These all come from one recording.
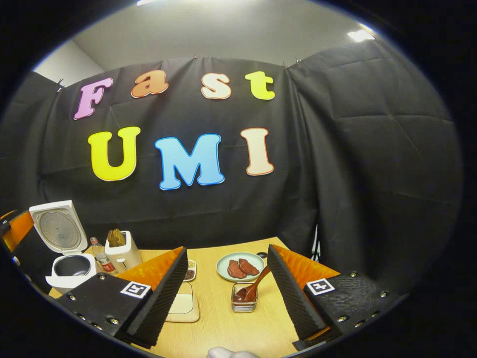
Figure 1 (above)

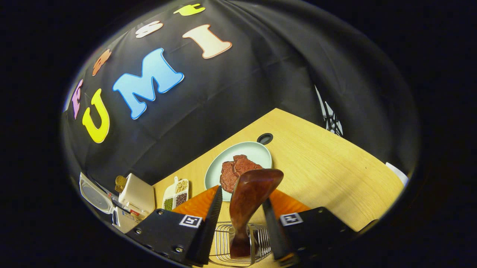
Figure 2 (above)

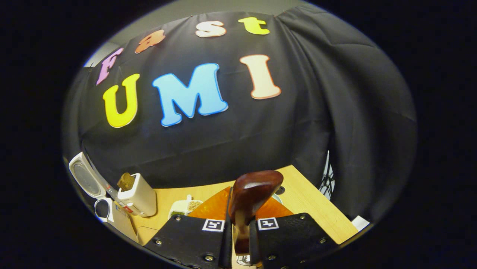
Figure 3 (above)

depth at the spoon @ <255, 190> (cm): 6.2
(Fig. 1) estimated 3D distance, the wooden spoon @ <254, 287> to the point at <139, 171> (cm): 75.8
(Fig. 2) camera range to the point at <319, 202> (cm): 14.4
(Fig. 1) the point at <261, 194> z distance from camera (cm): 91.1
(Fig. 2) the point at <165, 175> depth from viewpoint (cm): 56.1
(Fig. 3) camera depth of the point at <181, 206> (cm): 36.8
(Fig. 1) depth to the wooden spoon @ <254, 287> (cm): 33.3
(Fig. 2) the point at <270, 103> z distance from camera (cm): 57.4
